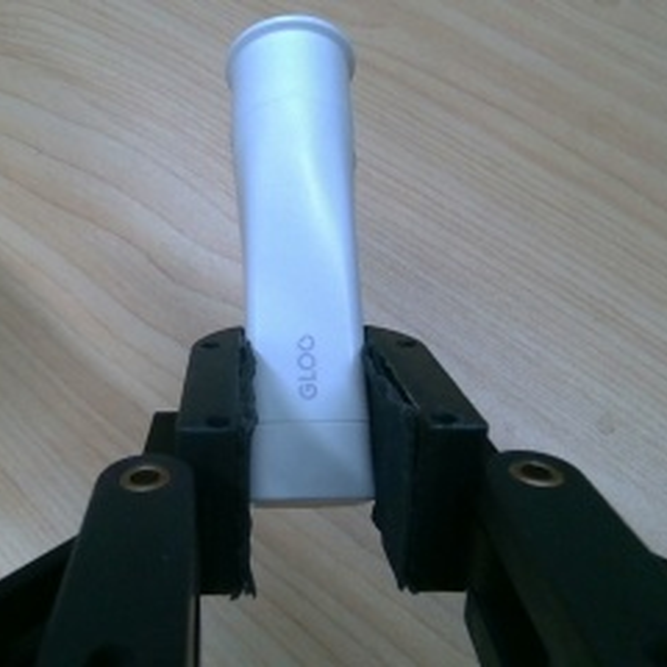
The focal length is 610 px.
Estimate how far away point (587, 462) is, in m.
0.15
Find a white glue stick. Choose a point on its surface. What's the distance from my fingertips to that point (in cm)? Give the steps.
Where the fingertips would meet: pixel (299, 368), depth ≈ 11.2 cm
White glue stick: pixel (290, 62), depth ≈ 9.1 cm
Forward = object depth − fingertip depth = 9.1 − 11.2 = -2.1 cm
Right of the fingertips ≈ -0.3 cm
Down from the fingertips ≈ -4.7 cm
Total distance = √(forward² + right² + down²) = √((-2.1)² + (-0.3)² + (-4.7)²) = 5.2 cm
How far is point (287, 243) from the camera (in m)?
0.09
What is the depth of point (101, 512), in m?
0.06
